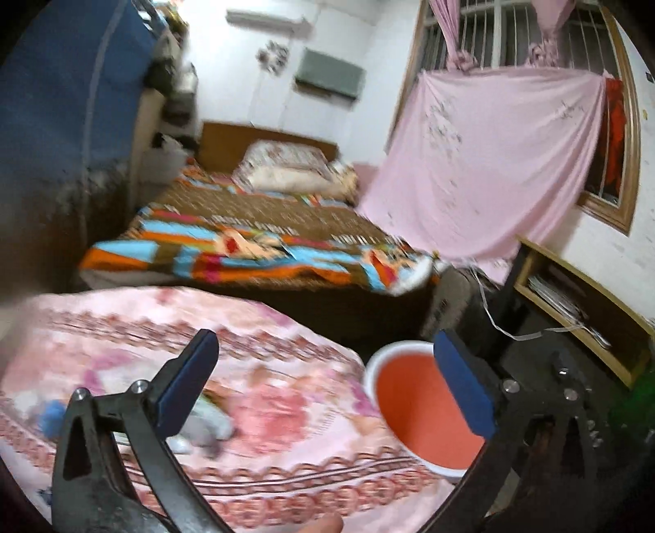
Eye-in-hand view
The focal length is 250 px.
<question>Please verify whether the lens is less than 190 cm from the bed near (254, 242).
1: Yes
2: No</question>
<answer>1: Yes</answer>
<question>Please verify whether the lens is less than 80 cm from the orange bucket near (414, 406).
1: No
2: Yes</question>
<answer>2: Yes</answer>
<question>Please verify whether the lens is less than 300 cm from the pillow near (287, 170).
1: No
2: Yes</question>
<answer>2: Yes</answer>
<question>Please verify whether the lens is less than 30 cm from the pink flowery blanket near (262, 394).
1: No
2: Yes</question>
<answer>2: Yes</answer>
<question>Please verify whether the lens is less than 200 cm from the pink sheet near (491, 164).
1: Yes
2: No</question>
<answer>1: Yes</answer>
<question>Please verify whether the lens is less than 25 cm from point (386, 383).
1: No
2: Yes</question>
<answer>1: No</answer>
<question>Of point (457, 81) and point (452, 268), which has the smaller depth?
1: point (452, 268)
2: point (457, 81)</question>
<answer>1: point (452, 268)</answer>
